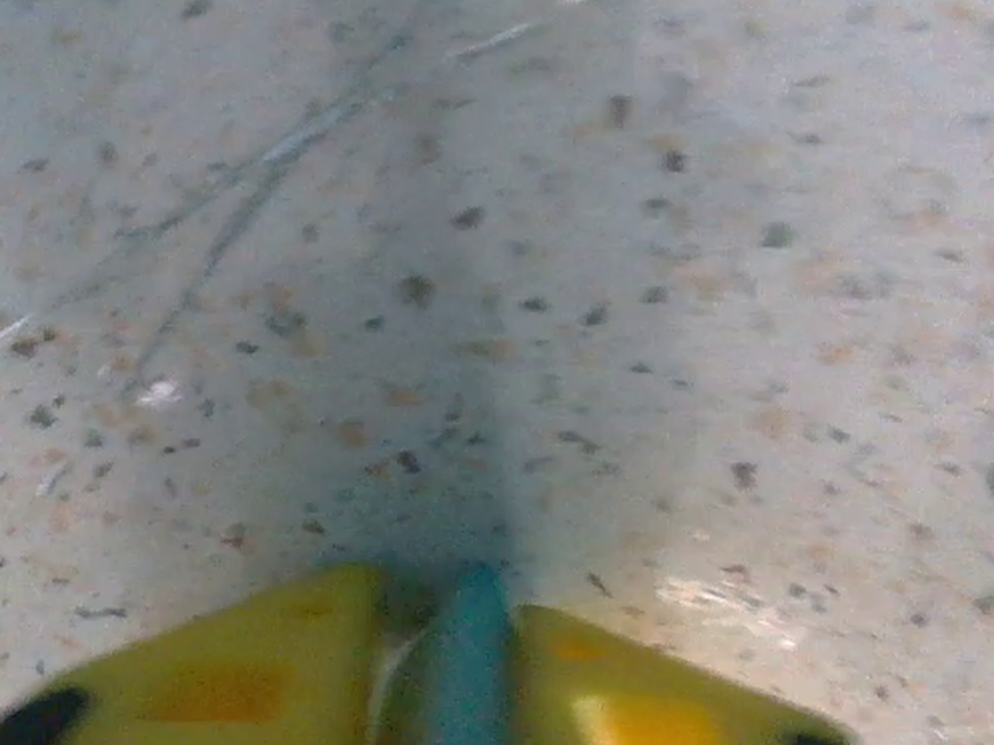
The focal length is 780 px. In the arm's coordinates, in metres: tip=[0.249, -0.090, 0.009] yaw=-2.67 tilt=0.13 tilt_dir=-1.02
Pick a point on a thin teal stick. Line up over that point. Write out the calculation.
Thin teal stick: pixel (469, 729)
Spot straight below the gripper: (439, 643)
Error right in the image ~ 0.004 m
Error up in the image ~ 0.005 m, after correcting for the viewing angle (in raw pixels, the point is below the landing spot)
Image right, in the arm's axes = (cos(yaw), sin(yaw)) = (cos(-2.67), sin(-2.67)) = (-0.891, -0.454)
Image up, in the arm's axes = (-sin(yaw), cos(yaw)) = (0.454, -0.891)
Move = error right * image right + error up * image up = 0.004 * (-0.891, -0.454) + 0.005 * (0.454, -0.891) = (-0.001, -0.006) m
New position = tip + move = (0.249, -0.090) + (-0.001, -0.006) = (0.248, -0.096) m
Length of the move = sqrt((-0.001)**2 + (-0.006)**2) = 0.006 m
Already lined up (within 0.02 m)? 0.006 < 0.02, so yes
